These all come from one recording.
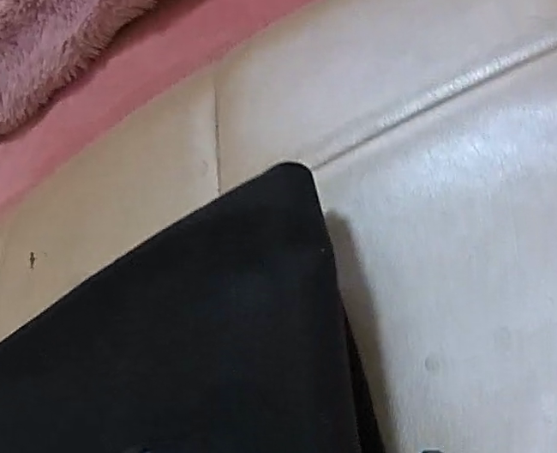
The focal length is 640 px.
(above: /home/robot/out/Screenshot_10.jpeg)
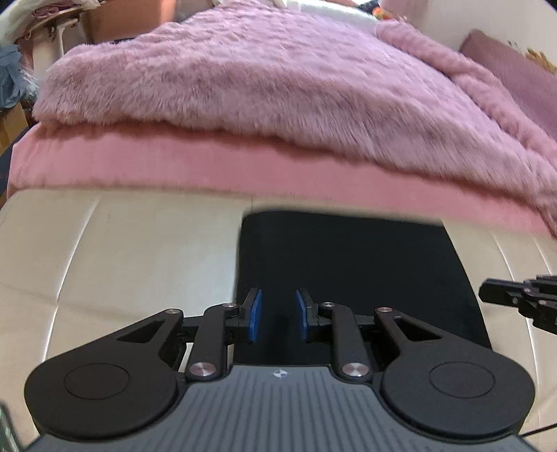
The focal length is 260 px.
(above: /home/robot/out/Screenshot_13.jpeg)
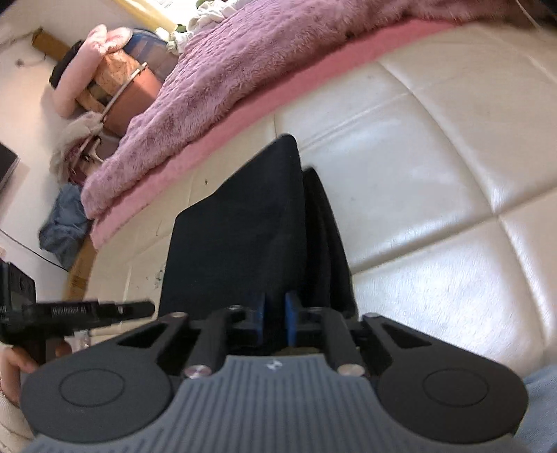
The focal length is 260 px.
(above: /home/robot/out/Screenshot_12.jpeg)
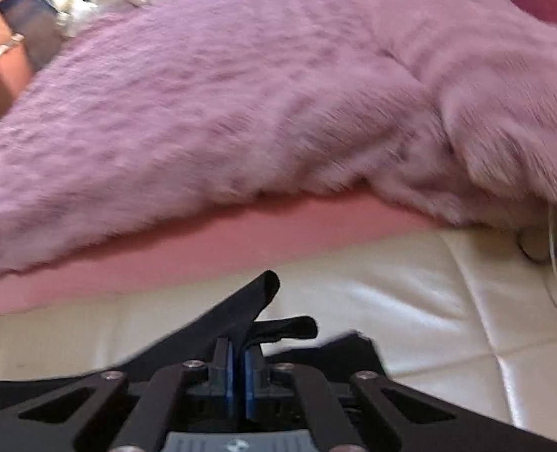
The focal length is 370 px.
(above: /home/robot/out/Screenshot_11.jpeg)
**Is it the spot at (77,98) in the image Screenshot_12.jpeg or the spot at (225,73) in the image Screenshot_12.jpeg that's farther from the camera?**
spot at (77,98) in the image Screenshot_12.jpeg

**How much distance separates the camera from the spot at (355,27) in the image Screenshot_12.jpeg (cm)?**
34

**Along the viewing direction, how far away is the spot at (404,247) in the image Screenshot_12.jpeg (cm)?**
19

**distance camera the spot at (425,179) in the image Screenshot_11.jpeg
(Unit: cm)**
34

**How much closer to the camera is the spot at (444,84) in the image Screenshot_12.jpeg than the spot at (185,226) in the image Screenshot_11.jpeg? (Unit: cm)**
23

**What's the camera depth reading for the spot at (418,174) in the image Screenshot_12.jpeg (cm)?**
20

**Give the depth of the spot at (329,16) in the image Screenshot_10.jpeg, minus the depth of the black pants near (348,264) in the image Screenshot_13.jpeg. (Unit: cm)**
11

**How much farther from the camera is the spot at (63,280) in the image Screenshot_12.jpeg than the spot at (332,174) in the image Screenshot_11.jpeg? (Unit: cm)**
75

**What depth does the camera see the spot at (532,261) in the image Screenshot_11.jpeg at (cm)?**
31

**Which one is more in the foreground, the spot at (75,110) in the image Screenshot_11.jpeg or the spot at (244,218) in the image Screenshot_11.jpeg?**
spot at (244,218) in the image Screenshot_11.jpeg

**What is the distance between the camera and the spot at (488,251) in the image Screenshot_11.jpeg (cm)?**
33

